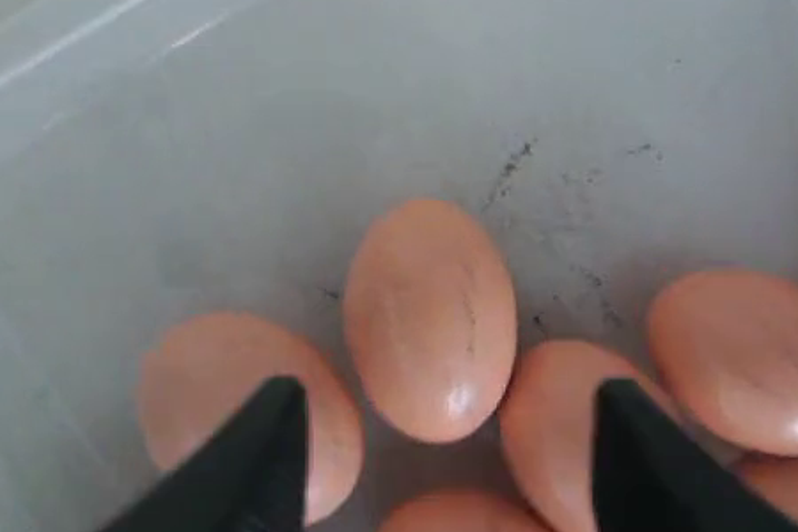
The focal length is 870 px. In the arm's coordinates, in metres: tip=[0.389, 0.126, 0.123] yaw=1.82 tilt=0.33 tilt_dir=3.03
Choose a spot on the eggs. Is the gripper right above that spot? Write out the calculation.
Eggs: pixel (431, 321)
Where the gripper would land: (417, 331)
Error right in the picture ≈ 0.003 m
Error up in the picture ≈ 0.001 m
Picture right, in the arm's axes = (cos(yaw), sin(yaw)) = (cos(1.82), sin(1.82)) = (-0.247, 0.969)
Picture up, in the arm's axes = (-sin(yaw), cos(yaw)) = (-0.969, -0.247)
Move = error right × picture right + error up × picture up = 0.003 × (-0.247, 0.969) + 0.001 × (-0.969, -0.247) = (-0.002, 0.003) m
Target = tip + move = (0.389, 0.126) + (-0.002, 0.003) = (0.387, 0.129) m
Length of the move = √((-0.002)² + 0.003²) = 0.004 m
Lined up (within 0.02 m)? 0.004 < 0.02, so yes
